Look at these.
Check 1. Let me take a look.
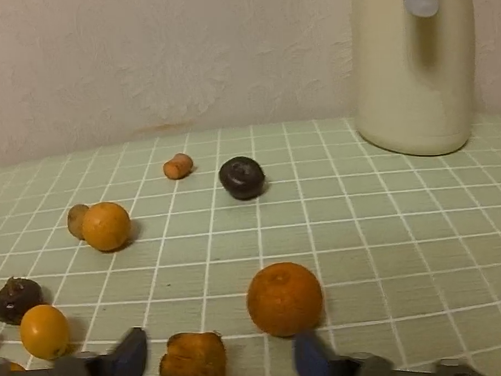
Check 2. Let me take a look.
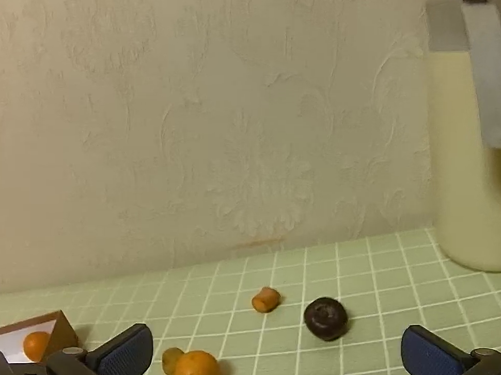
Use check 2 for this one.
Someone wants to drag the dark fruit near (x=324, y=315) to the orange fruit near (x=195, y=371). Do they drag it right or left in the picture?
Left.
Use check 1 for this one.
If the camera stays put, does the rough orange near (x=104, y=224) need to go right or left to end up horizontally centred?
Right.
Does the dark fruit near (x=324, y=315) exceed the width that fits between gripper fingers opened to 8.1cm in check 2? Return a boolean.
False
